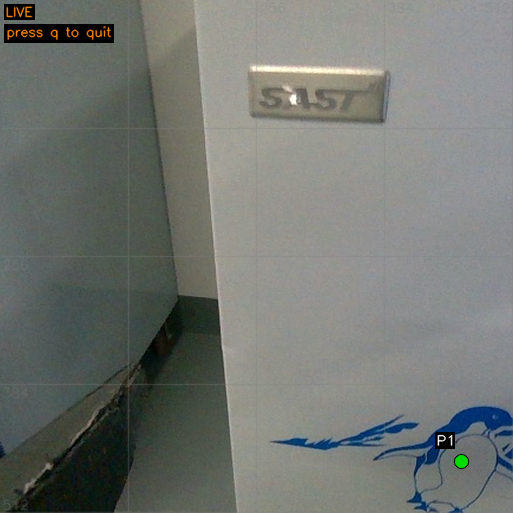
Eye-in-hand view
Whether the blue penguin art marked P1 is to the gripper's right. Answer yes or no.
Yes

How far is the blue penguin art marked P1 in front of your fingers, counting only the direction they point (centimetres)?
17.3 cm

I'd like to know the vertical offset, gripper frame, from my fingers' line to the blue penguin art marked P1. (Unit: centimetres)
Down by 23.6 cm

